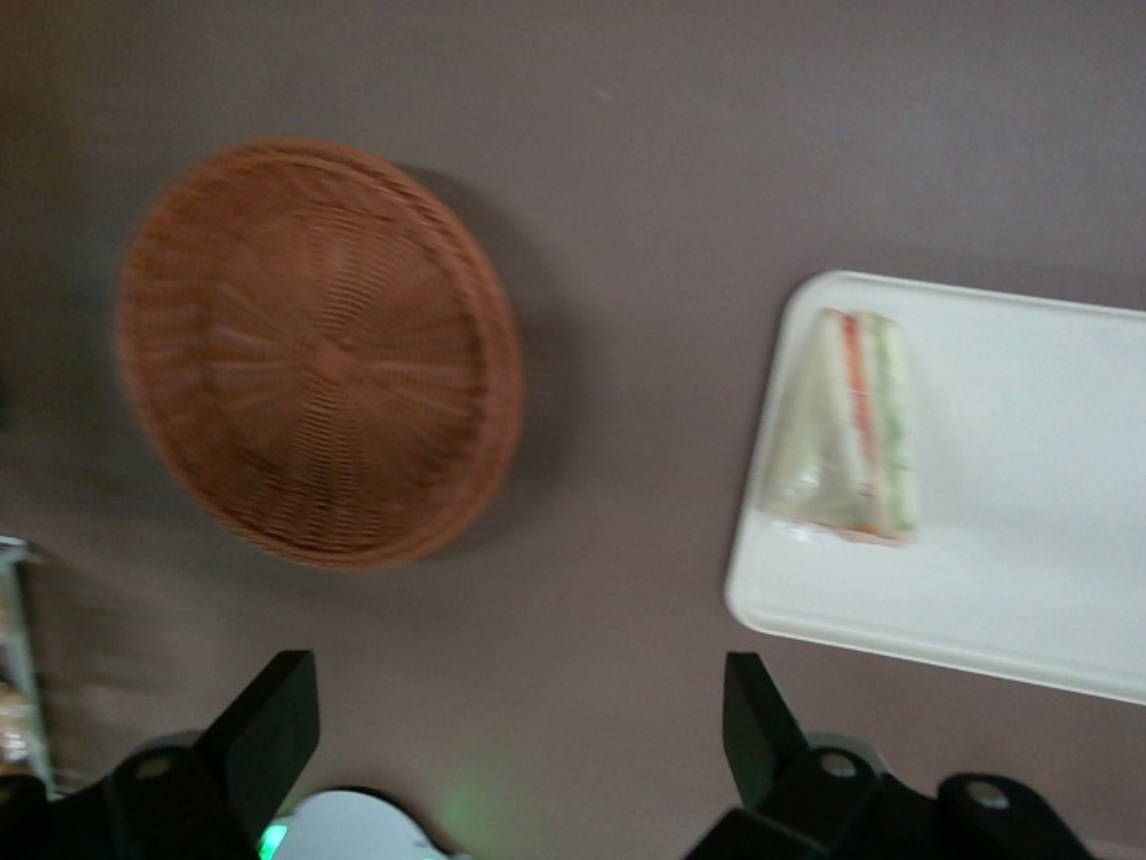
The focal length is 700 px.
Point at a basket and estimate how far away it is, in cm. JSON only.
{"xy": [319, 350], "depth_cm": 50.4}
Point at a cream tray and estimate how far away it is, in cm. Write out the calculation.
Pixel: (1021, 540)
Endpoints: (931, 663), (1001, 295)
Span in the image = sqrt((1001 - 931)^2 + (663 - 295)^2) = 375 px
Real span ≈ 26.6 cm
Distance from the camera = focal length * real span / span in the image = 700 * 26.6 / 375 = 49.7 cm
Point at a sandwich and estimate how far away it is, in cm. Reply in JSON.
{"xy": [858, 432], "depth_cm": 45.9}
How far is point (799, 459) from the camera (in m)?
0.477
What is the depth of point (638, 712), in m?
0.569
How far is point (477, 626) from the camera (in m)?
0.570
